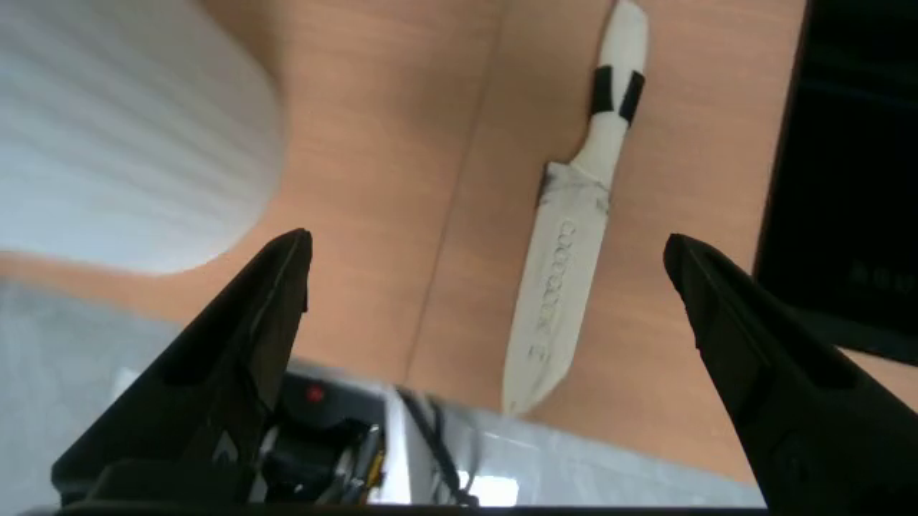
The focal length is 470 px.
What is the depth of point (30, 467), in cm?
114.4
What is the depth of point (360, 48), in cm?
33.4
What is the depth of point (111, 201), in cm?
19.9
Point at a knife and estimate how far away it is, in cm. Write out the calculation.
Location: (575, 258)
Endpoints: (539, 200), (608, 218)
Size in the image = sqrt((608 - 539)^2 + (218 - 200)^2) = 71 px
Physical size ≈ 4.6 cm
Distance = focal length * physical size / size in the image = 470 * 4.6 / 71 = 30.5 cm
